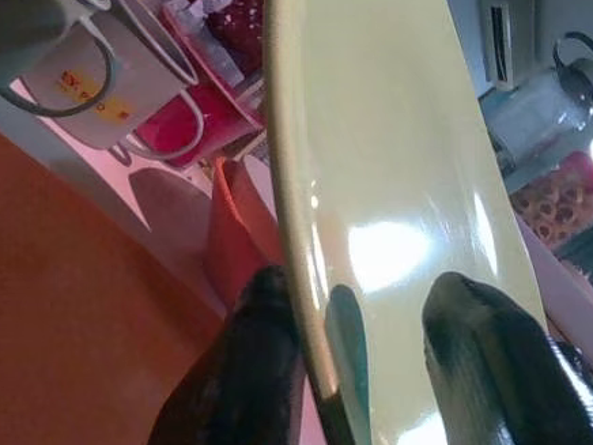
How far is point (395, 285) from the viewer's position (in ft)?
0.45

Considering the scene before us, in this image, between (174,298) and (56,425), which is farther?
(174,298)

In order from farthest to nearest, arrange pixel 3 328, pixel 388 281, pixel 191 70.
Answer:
pixel 191 70
pixel 3 328
pixel 388 281

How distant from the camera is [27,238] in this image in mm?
211

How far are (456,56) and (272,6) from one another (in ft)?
0.51

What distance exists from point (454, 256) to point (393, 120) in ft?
0.17

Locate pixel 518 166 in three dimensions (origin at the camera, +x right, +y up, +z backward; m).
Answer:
(0.311, 0.077, -0.763)

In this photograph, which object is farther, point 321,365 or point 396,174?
point 396,174

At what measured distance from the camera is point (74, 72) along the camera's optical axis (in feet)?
1.07

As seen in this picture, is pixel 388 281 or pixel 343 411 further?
pixel 388 281

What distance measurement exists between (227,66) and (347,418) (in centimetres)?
50.6

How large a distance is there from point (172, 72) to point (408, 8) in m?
0.20

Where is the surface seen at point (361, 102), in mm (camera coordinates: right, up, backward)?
(16, 29, -137)

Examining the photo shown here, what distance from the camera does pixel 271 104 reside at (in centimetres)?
7.2

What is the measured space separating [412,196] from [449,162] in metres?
0.05

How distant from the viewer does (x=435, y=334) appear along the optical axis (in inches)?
3.56

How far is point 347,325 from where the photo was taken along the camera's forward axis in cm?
8.9

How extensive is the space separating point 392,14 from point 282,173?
10.8cm

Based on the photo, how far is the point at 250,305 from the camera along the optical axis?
3.07 inches

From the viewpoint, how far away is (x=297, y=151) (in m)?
0.07

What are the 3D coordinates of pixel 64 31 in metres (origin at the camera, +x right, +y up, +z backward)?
(-0.104, 0.085, -0.253)

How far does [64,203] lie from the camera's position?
0.25 metres

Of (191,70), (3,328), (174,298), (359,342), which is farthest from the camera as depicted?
(191,70)
